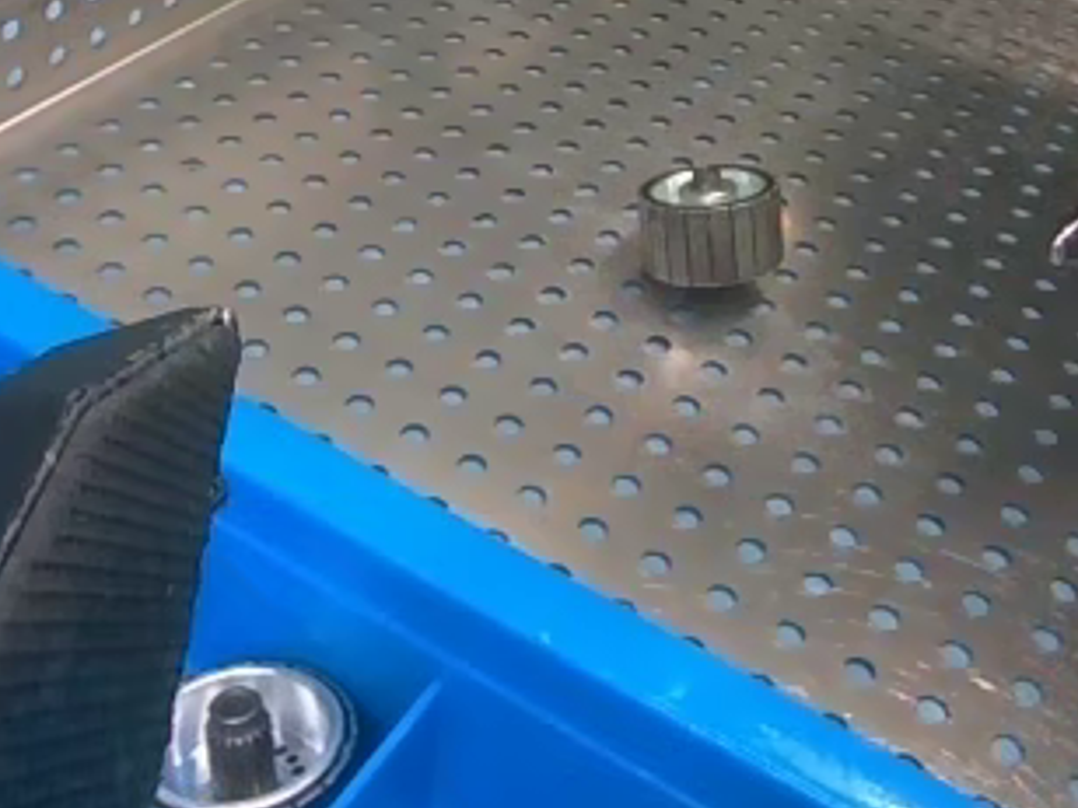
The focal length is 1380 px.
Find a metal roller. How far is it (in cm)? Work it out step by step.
Position in the image: (712, 229)
Edges: (642, 227), (782, 227)
Size in the image = 782 - 642 = 140 px
Actual size ~ 3.5 cm
Depth = focal length * actual size / size in the image = 1380 * 3.5 / 140 = 34.5 cm
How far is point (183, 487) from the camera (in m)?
0.093
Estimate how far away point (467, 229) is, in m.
0.354
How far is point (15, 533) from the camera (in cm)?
7.0
